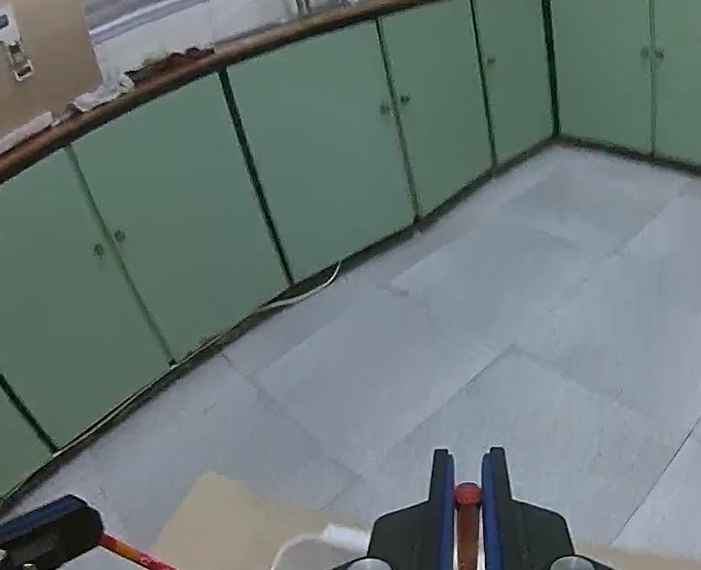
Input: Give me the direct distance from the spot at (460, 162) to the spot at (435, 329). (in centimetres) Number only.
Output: 75.8
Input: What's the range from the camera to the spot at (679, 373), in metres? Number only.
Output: 1.078
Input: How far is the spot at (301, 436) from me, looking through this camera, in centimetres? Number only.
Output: 125.7
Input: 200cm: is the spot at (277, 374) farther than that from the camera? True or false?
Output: false
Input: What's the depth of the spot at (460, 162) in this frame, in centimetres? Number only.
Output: 192.9
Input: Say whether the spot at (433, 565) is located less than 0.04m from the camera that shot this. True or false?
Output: false
